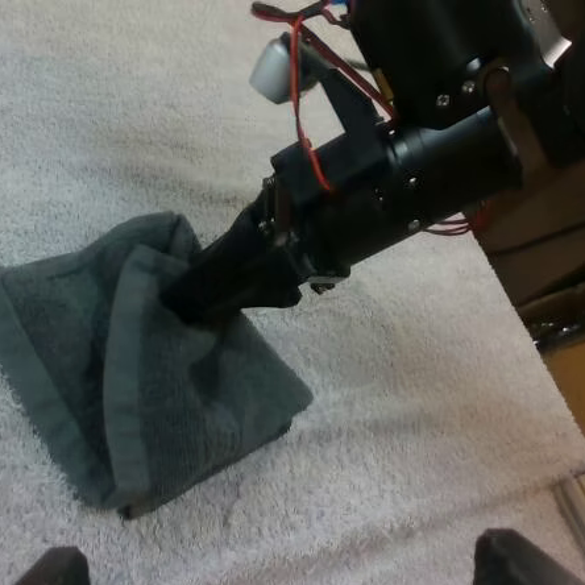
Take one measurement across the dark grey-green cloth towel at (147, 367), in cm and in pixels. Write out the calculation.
Physical span: about 12.4 cm
Edges: (80, 252), (210, 475)
Span in pixels = sqrt((210 - 80)^2 + (475 - 252)^2) = 258 px
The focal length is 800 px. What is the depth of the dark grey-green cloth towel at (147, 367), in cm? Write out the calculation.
Distance = focal length * physical span / span in pixels = 800 * 12.4 / 258 = 38.4 cm
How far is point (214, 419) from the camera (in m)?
0.37
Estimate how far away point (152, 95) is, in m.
0.49
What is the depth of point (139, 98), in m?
0.49
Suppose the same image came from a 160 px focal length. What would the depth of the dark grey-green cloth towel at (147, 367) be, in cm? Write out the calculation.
Distance = focal length * physical span / span in pixels = 160 * 12.4 / 258 = 7.7 cm
